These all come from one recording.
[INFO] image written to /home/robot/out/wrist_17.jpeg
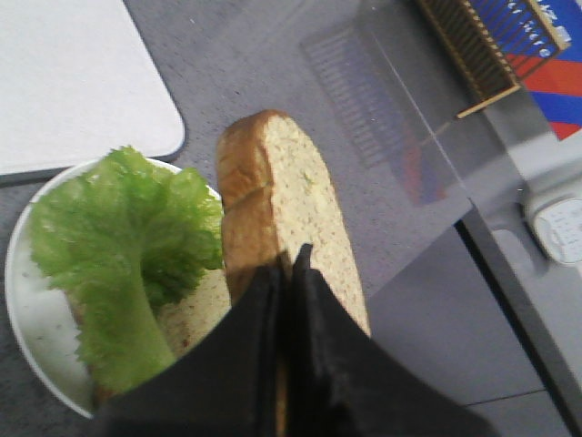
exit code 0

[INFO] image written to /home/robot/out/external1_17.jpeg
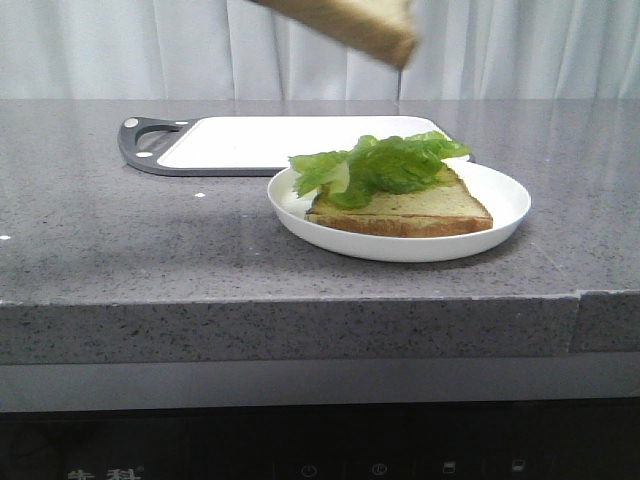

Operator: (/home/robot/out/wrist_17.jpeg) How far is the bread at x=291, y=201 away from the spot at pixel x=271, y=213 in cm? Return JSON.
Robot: {"estimate_cm": 1.4}
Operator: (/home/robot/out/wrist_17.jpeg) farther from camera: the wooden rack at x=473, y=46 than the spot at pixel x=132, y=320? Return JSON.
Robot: {"estimate": true}
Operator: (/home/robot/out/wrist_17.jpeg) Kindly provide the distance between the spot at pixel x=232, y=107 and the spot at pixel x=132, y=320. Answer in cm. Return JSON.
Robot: {"estimate_cm": 29.0}
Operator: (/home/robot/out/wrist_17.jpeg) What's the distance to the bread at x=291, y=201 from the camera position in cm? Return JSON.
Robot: {"estimate_cm": 14.4}
